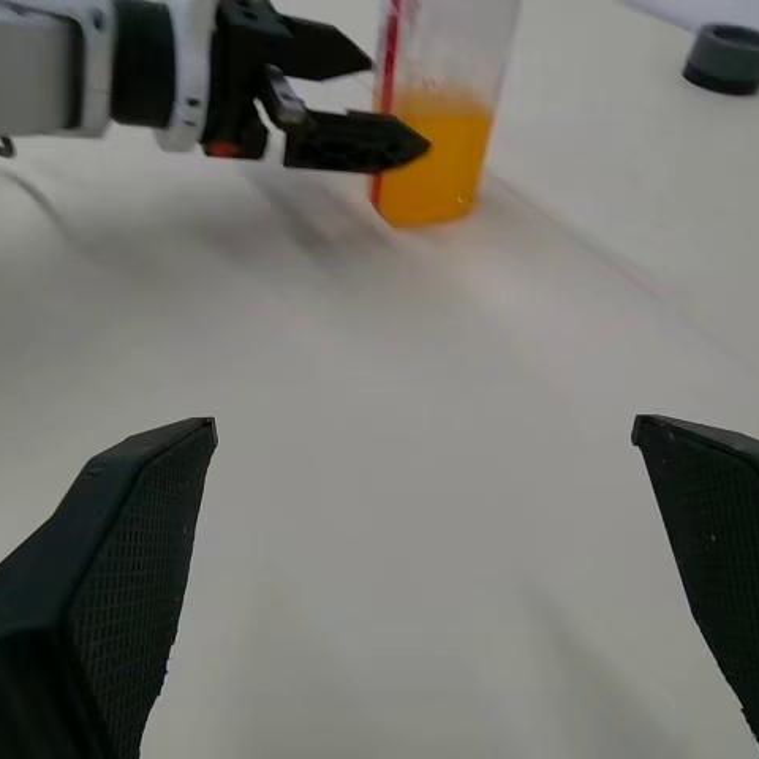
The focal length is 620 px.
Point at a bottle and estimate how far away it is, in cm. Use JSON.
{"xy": [438, 109], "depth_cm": 30.4}
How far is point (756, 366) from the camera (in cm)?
27.6
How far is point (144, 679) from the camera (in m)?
0.072
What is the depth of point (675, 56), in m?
0.543
